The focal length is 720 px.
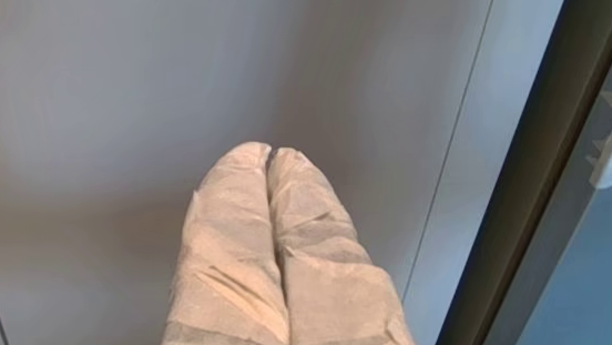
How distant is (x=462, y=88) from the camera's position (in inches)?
26.29

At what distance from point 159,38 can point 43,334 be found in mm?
377

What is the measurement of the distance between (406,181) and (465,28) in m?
0.171

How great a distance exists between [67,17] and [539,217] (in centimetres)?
51.2

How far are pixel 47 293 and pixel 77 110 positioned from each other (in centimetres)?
23.1

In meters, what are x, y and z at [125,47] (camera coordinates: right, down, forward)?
(-0.136, -0.093, 0.531)

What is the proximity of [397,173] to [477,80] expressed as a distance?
0.115 m

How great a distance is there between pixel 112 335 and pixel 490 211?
0.444 m

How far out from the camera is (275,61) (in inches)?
22.96

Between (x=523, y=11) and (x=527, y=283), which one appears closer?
(x=523, y=11)

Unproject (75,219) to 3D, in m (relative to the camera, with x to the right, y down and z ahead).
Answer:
(-0.210, 0.042, 0.633)

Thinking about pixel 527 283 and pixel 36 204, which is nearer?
pixel 36 204

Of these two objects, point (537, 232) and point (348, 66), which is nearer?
point (348, 66)

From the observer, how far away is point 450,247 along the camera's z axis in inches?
32.79

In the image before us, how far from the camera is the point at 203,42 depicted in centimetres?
55.0

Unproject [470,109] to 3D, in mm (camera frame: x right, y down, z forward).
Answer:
(143, -56, 692)

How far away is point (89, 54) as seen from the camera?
1.724 feet

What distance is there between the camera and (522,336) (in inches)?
33.64

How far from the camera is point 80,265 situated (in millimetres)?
677

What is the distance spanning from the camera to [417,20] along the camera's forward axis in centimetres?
60.1

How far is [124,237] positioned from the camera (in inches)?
26.39
